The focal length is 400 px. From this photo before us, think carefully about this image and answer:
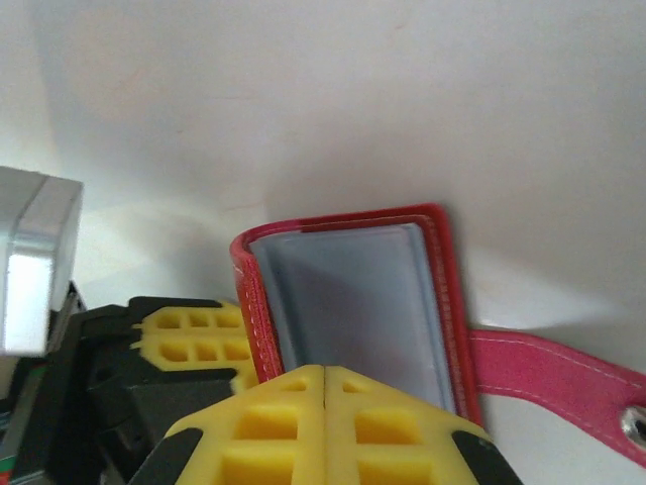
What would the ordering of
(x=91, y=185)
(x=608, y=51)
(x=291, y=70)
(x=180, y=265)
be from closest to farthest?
1. (x=608, y=51)
2. (x=291, y=70)
3. (x=180, y=265)
4. (x=91, y=185)

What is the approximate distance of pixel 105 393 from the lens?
0.430 feet

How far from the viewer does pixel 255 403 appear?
0.071 metres

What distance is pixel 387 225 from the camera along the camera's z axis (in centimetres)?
12.5

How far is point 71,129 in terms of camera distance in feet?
0.857

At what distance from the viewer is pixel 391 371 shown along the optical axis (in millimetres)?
136

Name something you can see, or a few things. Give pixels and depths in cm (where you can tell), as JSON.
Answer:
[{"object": "card holder", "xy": [444, 293], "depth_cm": 11.9}, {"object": "silver snap", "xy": [636, 425]}]

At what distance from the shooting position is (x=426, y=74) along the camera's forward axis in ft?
0.366

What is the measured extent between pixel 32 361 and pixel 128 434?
4.3 centimetres

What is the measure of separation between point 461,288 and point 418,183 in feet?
0.115

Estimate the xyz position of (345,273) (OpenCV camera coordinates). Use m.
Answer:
(0.008, 0.011, 0.136)

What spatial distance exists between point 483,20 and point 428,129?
0.098 ft

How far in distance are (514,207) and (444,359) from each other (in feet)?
0.166

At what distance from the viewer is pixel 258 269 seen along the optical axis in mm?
143

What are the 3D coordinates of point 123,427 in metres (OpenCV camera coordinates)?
(-0.069, 0.065, 0.137)

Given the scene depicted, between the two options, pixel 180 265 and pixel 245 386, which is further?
pixel 180 265

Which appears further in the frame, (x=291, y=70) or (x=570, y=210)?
(x=291, y=70)

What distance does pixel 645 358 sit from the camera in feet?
0.319
